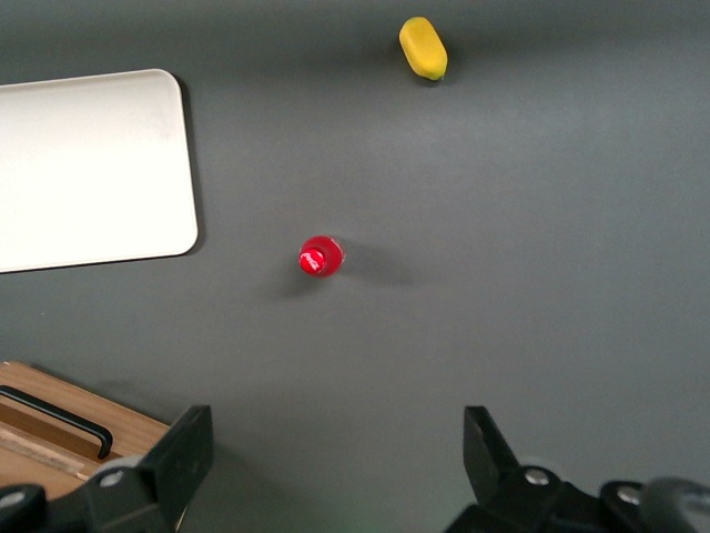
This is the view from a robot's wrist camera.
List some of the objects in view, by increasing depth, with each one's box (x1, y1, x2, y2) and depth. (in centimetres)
1. red bottle: [300, 235, 345, 278], 47.6 cm
2. wooden box: [0, 362, 169, 500], 51.1 cm
3. yellow mango: [399, 17, 447, 80], 57.5 cm
4. white tray: [0, 70, 197, 272], 62.7 cm

